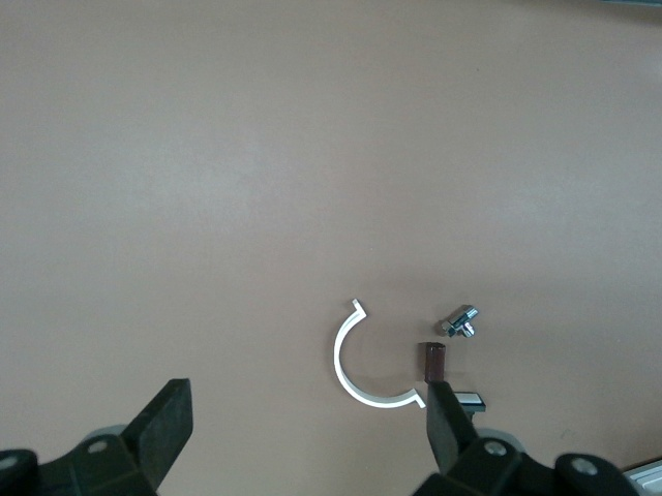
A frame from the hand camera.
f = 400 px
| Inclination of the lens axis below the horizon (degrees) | 86 |
